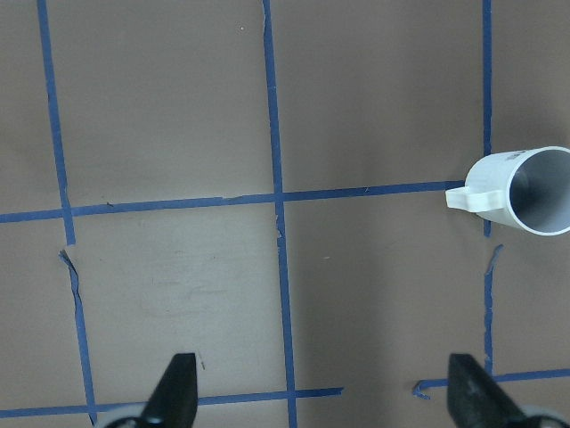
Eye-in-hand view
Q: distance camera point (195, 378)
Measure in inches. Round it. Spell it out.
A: six inches
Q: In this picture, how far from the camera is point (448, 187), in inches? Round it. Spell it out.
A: nineteen inches
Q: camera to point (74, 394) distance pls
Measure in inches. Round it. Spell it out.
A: nineteen inches
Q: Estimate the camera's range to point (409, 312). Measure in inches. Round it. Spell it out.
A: nineteen inches
